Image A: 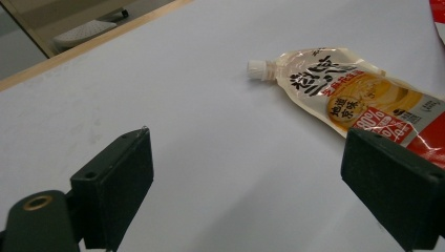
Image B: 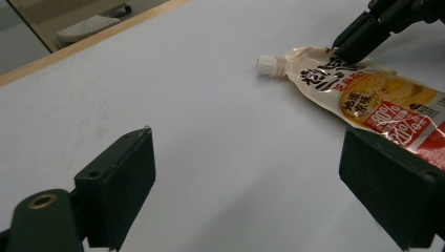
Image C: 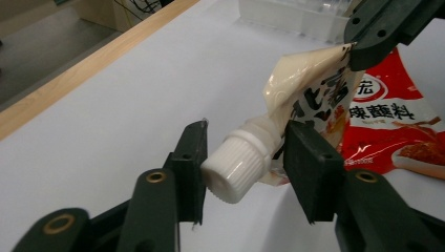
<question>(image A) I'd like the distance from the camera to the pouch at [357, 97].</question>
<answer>~7in.</answer>
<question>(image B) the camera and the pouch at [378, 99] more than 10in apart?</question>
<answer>No.</answer>
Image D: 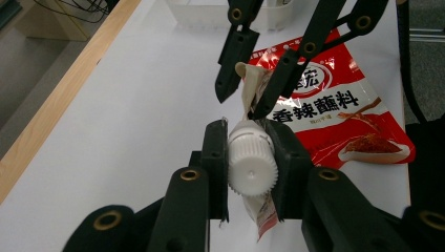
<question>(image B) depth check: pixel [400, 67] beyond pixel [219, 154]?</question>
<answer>Yes.</answer>
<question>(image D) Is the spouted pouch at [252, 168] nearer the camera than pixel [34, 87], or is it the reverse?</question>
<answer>The spouted pouch at [252, 168].</answer>
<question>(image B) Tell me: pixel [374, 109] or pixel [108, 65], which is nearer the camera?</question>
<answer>Pixel [374, 109].</answer>
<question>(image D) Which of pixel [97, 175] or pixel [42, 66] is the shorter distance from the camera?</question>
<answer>Pixel [97, 175].</answer>
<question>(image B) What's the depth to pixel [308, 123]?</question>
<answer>~7in.</answer>
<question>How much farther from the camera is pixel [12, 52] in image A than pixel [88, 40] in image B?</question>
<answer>26in.</answer>
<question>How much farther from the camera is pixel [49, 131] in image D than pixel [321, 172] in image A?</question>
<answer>9in.</answer>
